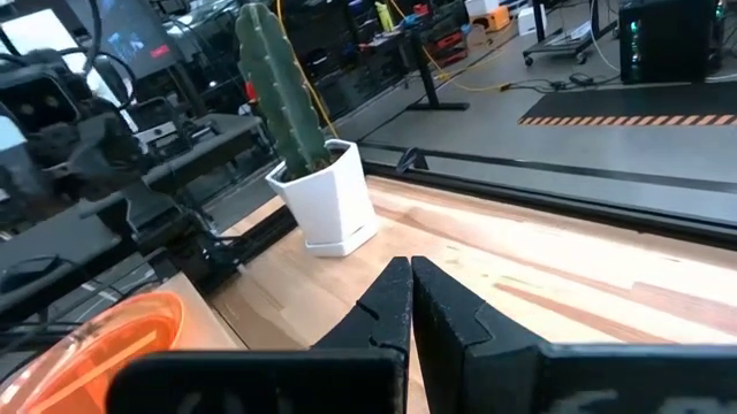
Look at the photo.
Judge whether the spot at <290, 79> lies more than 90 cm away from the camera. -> nope
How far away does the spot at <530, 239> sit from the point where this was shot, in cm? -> around 45.9 cm
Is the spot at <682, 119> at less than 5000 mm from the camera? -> yep
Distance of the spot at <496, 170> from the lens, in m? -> around 2.348 m
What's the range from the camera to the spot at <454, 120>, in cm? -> around 326.2 cm
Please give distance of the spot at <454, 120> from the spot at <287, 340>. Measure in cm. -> around 305.1 cm
